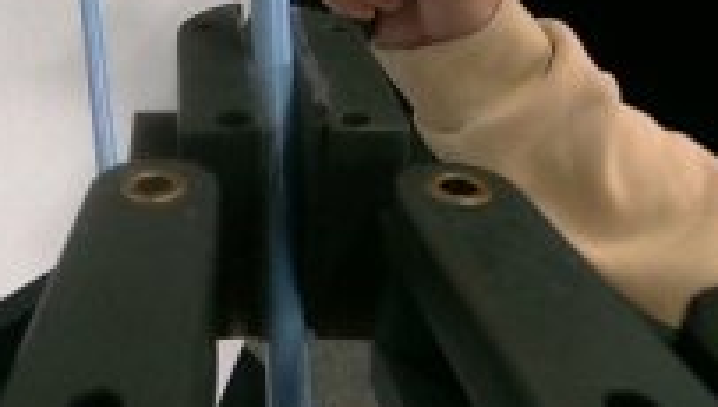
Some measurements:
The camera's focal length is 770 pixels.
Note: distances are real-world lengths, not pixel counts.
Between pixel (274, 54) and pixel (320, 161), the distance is 2.4 centimetres.
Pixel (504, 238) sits 7.6 centimetres from the camera.
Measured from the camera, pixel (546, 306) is 6.8 centimetres away.
